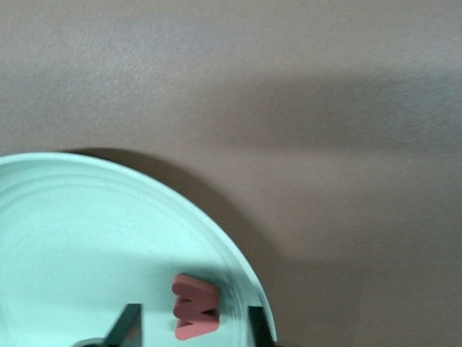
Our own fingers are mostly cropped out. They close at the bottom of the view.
<question>What vertical offset, in the gripper frame, lies between the green plate @ [35, 243] and the gripper's approach axis in centimeters? Tell me briefly.</question>
<answer>Should be 3.9 cm up.</answer>
<question>How far is the green plate @ [35, 243] displaced sideways from the gripper fingers in centimeters? Tell me briefly.</question>
<answer>Should be 8.7 cm left.</answer>
<question>How far forward is the green plate @ [35, 243], measured from the fingertips along where the gripper points in centimeters? Tell me briefly.</question>
<answer>The green plate @ [35, 243]: 2.3 cm.</answer>
